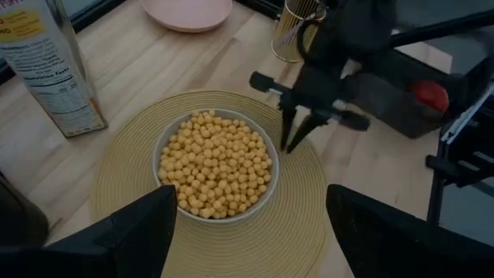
If we only count the gripper's forward direction, how far is the pale grey bowl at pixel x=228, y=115 from the fingertips? (in cm) No need to be exact. 30 cm
Align with the pale grey bowl: left or right? left
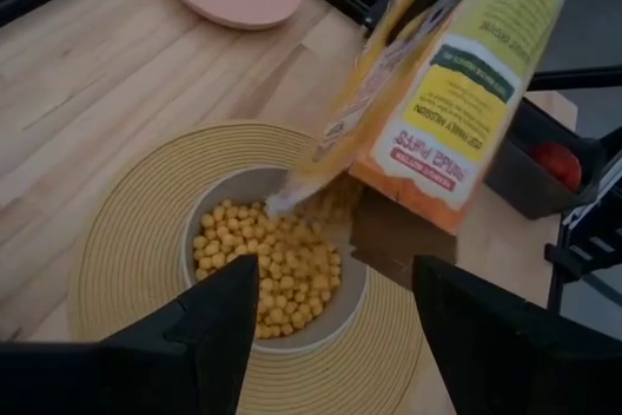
If we only count the gripper's forward direction, how far is the cereal ball at pixel x=207, y=221 from the fingertips? (in cm) No need to be exact. 21 cm
Align with the pale grey bowl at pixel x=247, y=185: left or right? left
